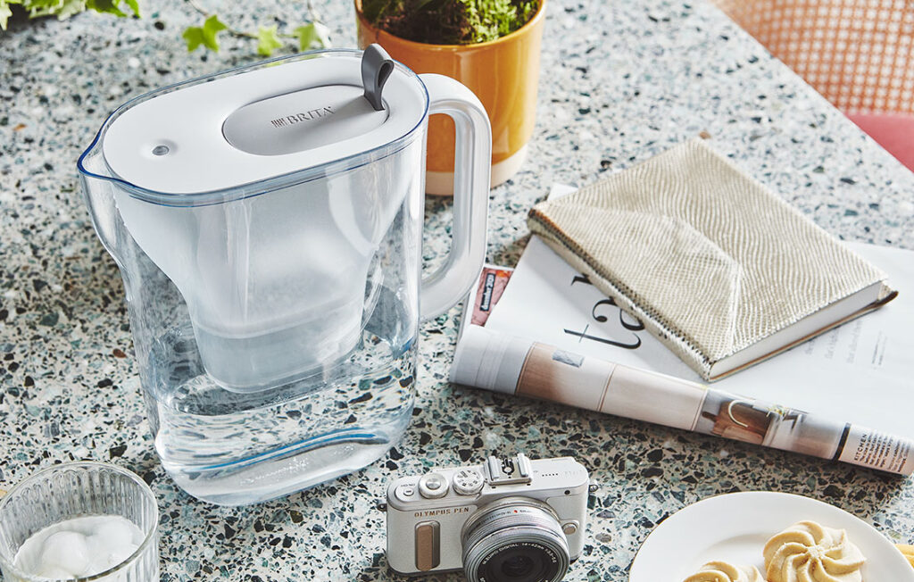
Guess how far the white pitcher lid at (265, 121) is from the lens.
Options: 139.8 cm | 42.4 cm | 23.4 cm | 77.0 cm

77.0 cm

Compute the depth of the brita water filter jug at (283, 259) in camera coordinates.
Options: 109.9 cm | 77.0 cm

77.0 cm

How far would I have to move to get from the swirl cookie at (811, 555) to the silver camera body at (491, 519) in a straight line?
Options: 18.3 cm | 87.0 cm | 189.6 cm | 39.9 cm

18.3 cm

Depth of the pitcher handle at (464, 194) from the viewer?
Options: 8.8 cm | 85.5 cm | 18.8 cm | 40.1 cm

85.5 cm

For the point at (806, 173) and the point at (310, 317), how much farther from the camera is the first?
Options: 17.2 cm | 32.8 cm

32.8 cm

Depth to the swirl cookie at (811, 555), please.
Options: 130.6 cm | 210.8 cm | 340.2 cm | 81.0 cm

81.0 cm

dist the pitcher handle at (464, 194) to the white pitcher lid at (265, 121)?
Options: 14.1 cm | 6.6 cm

14.1 cm

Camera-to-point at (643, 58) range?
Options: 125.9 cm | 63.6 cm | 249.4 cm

125.9 cm

